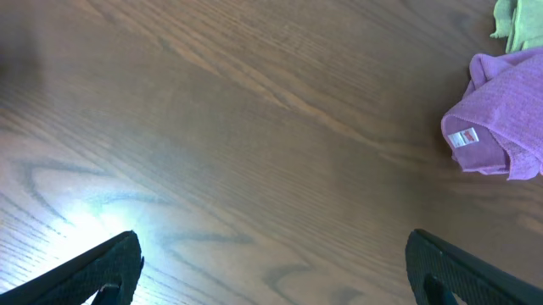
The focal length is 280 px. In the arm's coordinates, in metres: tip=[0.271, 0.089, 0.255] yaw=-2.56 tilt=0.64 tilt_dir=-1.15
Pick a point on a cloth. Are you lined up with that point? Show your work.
Cloth: pixel (498, 109)
Where the gripper would land if it went straight down: (244, 219)
Error right in the image ≈ 0.322 m
Error up in the image ≈ 0.141 m
Image right, in the arm's axes = (cos(yaw), sin(yaw)) = (cos(-2.56), sin(-2.56)) = (-0.836, -0.549)
Image up, in the arm's axes = (-sin(yaw), cos(yaw)) = (0.549, -0.836)
Move = error right · image right + error up · image up = 0.322 · (-0.836, -0.549) + 0.141 · (0.549, -0.836) = (-0.192, -0.295) m
New position = tip + move = (0.271, 0.089) + (-0.192, -0.295) = (0.079, -0.206) m
Distance to move = √((-0.192)² + (-0.295)²) = 0.352 m
Lined up (within 0.02 m)? 0.352 ≥ 0.02, so no
